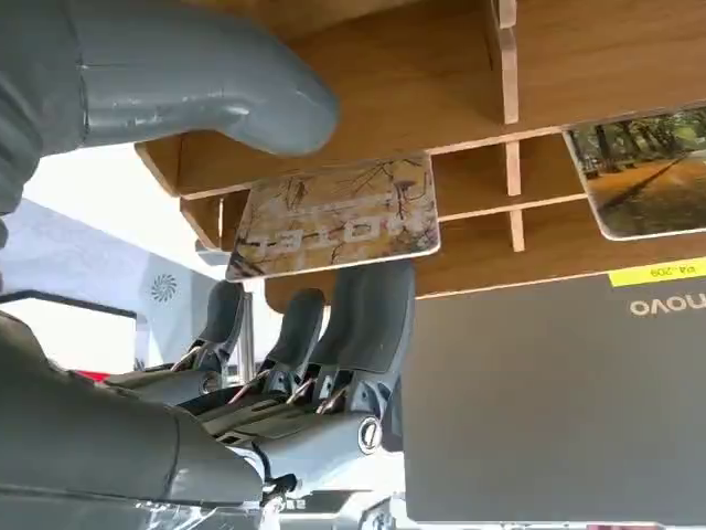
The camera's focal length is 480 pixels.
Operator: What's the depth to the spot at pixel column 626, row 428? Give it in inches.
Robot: 10.8 inches
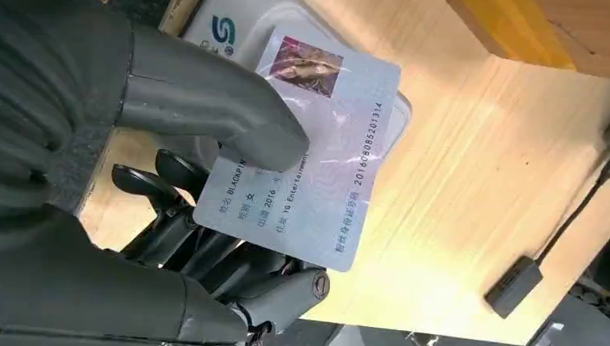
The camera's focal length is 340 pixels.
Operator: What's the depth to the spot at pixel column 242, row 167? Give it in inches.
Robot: 5.0 inches
